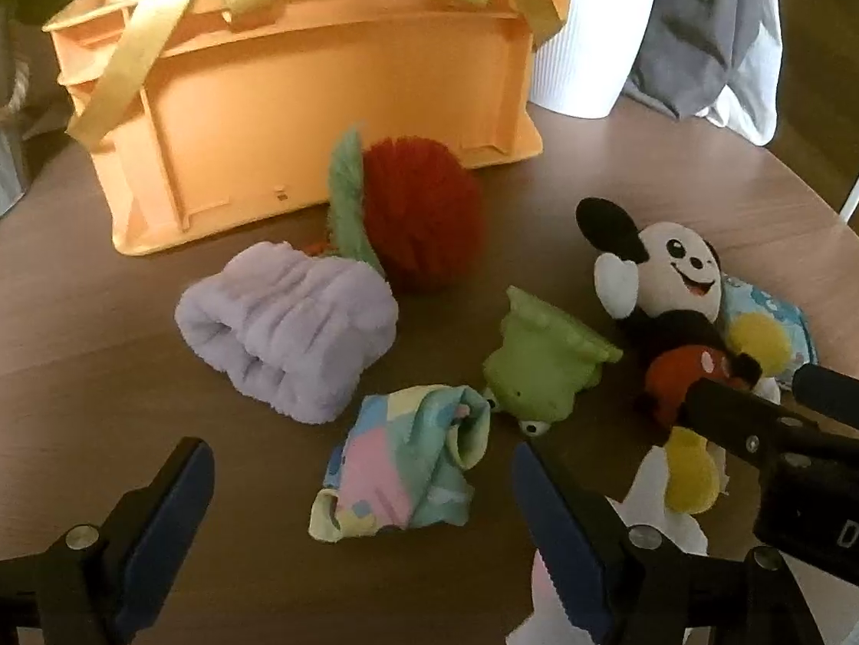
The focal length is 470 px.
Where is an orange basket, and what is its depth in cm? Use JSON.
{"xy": [307, 120], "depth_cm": 23.4}
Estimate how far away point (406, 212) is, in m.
0.200
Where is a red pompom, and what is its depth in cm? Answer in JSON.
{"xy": [422, 212], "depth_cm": 20.1}
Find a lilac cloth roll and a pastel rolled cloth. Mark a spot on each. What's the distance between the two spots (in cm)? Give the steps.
Lilac cloth roll: pixel (284, 335), depth ≈ 15.4 cm
Pastel rolled cloth: pixel (407, 465), depth ≈ 13.5 cm
Gap across the image ≈ 5.4 cm
Depth gap = 15.4 - 13.5 = 1.9 cm
Straight-line distance = √(gap across the image² + depth gap²) = √(5.4² + 1.9²) = 5.7 cm
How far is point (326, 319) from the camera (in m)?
0.161
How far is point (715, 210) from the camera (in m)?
0.298
